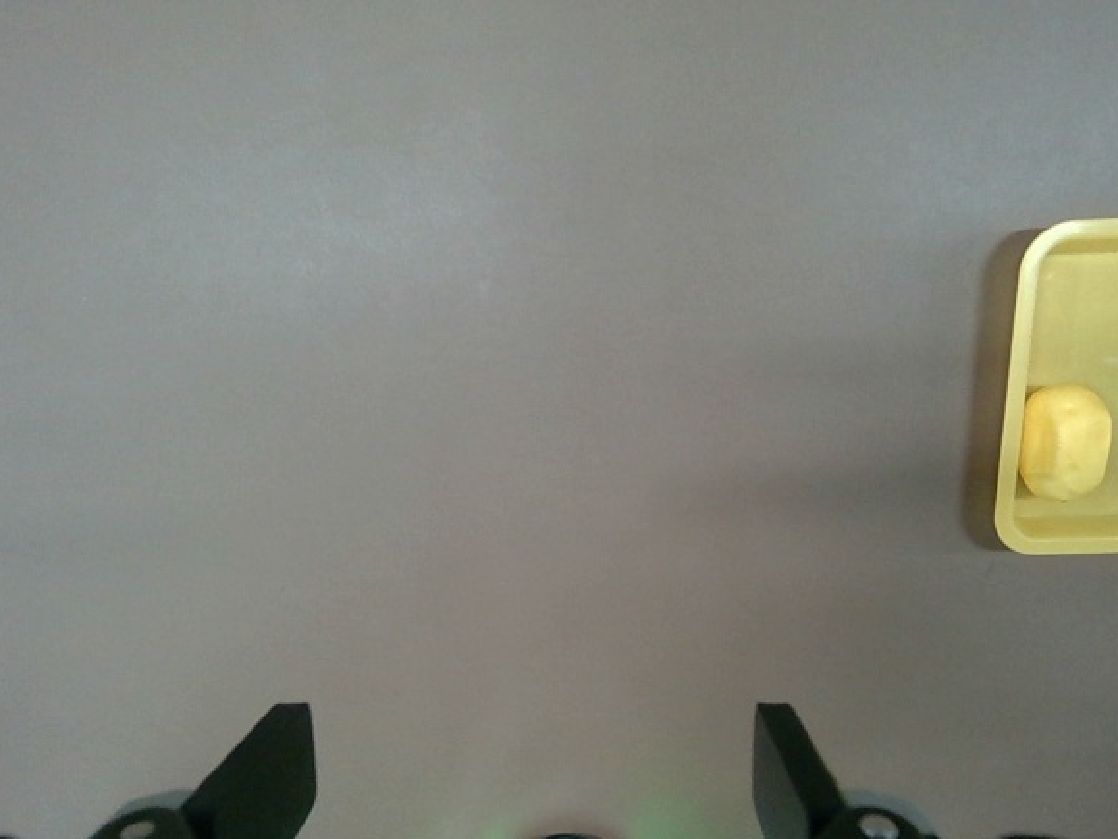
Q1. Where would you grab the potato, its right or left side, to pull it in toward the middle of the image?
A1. left

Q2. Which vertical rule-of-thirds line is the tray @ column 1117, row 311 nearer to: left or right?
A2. right

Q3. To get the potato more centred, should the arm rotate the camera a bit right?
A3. yes

